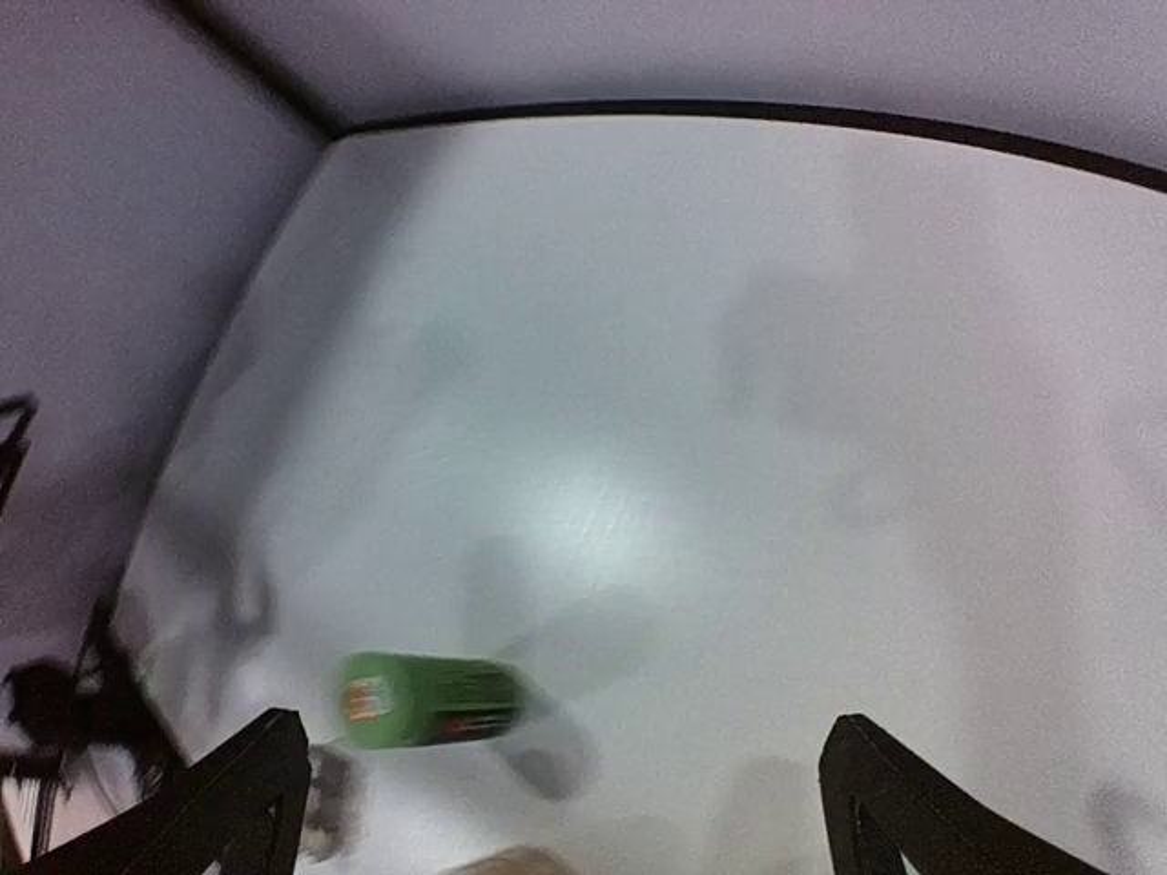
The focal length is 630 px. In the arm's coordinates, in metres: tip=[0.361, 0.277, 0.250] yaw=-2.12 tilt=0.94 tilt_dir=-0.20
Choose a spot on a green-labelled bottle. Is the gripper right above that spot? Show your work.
Green-labelled bottle: at (403, 700)
Going straight down, the gripper lands at: (768, 708)
Offset right in the picture ≈ -0.148 m
Offset up in the picture ≈ 0.007 m
Picture right, in the arm's axes = (cos(yaw), sin(yaw)) = (cos(-2.12), sin(-2.12)) = (-0.522, -0.853)
Picture up, in the arm's axes = (-sin(yaw), cos(yaw)) = (0.853, -0.522)
Move = offset right · picture right + offset up · picture up = -0.148 · (-0.522, -0.853) + 0.007 · (0.853, -0.522) = (0.083, 0.123) m
Target = tip + move = (0.361, 0.277) + (0.083, 0.123) = (0.444, 0.400) m
Distance to move = √(0.083² + 0.123²) = 0.148 m
Lined up (within 0.02 m)? 0.148 ≥ 0.02, so no
